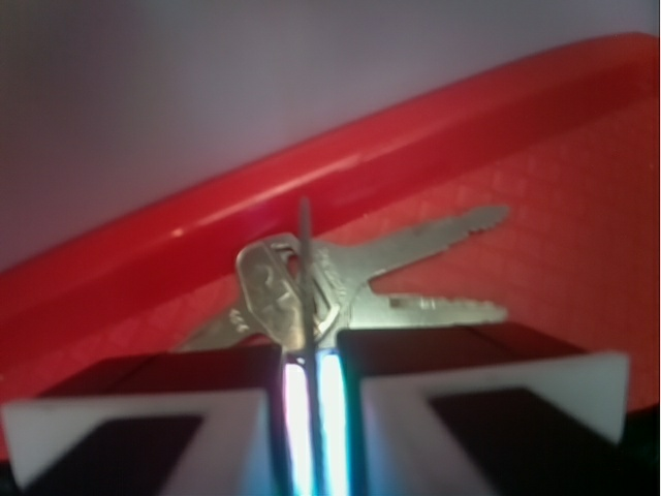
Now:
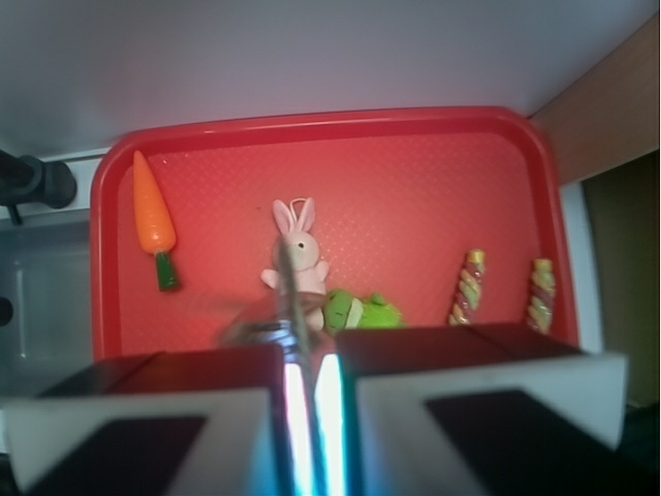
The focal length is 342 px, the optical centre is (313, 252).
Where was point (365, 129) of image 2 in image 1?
[331, 203]
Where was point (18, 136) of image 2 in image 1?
out of view
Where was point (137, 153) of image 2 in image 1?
out of view
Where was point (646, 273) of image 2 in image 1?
out of view
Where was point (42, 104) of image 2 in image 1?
out of view
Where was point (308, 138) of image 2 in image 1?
[148, 303]
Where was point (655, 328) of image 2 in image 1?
out of view
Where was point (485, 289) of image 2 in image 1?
out of view
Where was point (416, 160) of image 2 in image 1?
[539, 240]
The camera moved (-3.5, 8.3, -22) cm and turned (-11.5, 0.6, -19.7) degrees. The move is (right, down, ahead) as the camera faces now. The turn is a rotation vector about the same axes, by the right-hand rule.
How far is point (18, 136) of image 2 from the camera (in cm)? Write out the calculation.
In image 1: out of view, so can't triangulate
Depth ≈ 26.9 cm
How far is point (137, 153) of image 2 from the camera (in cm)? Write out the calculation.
In image 1: out of view, so can't triangulate
Depth ≈ 28.4 cm
